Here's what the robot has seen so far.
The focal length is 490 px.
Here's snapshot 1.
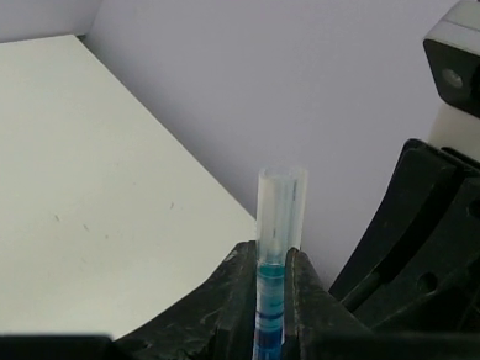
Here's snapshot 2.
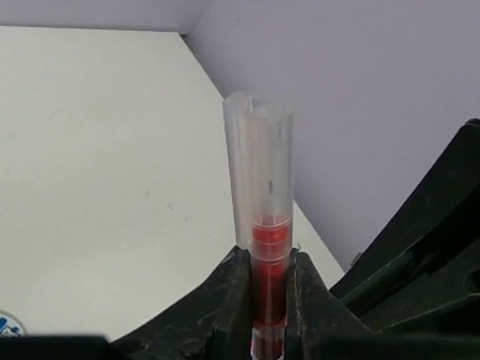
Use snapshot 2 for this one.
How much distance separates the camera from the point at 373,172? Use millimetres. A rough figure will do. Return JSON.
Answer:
{"result_mm": 836}
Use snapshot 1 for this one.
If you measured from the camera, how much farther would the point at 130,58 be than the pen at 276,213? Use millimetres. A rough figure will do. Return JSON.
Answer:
{"result_mm": 778}
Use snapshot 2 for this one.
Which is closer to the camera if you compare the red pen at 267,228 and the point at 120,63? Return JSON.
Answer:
{"result": "red pen at 267,228"}
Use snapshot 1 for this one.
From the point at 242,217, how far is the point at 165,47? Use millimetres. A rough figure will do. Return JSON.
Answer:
{"result_mm": 325}
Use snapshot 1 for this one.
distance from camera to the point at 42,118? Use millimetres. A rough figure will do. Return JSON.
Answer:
{"result_mm": 739}
